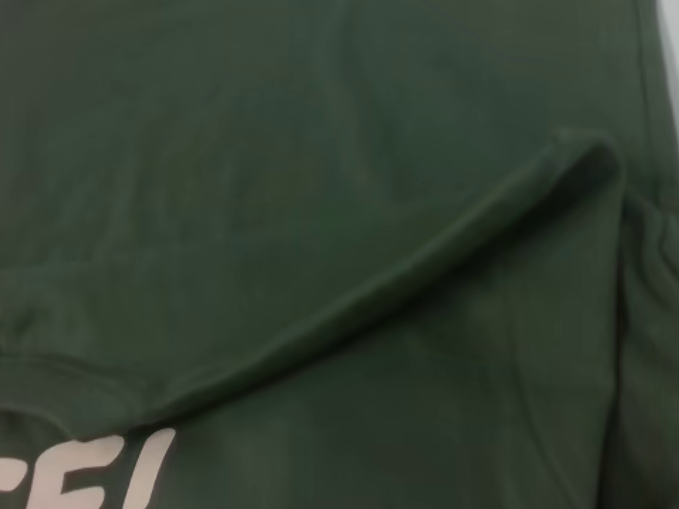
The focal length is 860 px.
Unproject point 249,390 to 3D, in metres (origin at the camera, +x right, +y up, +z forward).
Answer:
(-0.033, -0.049, 0.312)

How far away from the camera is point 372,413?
289 mm

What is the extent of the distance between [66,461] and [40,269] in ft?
0.348

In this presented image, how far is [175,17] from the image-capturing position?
490 mm

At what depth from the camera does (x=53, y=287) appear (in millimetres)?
381

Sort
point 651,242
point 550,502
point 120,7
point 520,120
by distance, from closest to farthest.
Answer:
1. point 550,502
2. point 651,242
3. point 520,120
4. point 120,7

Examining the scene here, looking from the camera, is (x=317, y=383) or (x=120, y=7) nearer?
(x=317, y=383)

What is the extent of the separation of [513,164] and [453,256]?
0.203 feet

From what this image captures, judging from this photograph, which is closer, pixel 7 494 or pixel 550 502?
pixel 550 502

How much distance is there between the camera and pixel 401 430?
0.282 meters

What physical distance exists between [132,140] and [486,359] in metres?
0.230

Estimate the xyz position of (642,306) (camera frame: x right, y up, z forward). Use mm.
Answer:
(98, -17, 280)

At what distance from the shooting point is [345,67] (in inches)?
16.19

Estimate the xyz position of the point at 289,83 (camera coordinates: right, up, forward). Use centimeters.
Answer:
(-2.5, 8.4, 41.9)

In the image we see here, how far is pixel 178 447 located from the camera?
0.307 m

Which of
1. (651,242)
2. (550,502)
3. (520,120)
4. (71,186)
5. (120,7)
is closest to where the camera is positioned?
(550,502)

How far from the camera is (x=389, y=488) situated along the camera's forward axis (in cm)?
27.2

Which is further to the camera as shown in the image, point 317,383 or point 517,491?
point 317,383

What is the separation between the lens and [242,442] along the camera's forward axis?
0.300 m

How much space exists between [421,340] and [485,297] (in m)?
0.027

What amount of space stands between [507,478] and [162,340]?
148 millimetres

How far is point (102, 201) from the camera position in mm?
409

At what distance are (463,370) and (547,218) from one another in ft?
0.210
